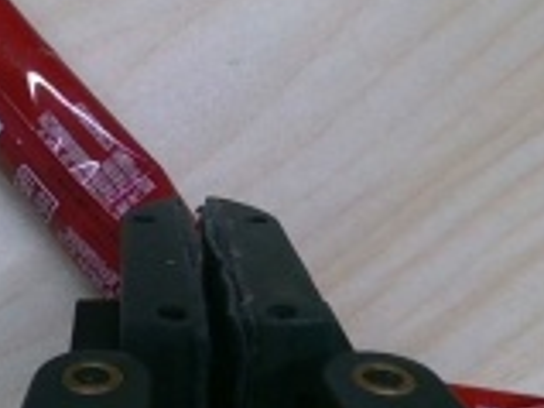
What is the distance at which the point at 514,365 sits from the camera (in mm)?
130

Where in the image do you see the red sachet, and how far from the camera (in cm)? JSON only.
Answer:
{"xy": [5, 114], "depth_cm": 10.6}

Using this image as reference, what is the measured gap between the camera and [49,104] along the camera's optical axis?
0.11 metres

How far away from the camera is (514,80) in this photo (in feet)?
0.50

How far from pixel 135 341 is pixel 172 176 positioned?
5.7cm

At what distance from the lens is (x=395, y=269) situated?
0.434ft

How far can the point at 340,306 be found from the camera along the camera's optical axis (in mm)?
128

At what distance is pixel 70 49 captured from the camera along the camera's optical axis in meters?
0.14

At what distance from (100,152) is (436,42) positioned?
0.07 metres

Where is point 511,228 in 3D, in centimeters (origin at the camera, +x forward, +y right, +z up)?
(13.9, 4.1, -0.4)

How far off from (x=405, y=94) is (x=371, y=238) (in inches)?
1.18

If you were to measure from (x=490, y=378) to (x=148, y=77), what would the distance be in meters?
0.08

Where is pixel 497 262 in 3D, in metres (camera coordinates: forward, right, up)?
(0.136, 0.038, -0.010)

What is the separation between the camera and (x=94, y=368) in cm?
7.1

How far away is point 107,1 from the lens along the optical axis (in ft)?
0.47
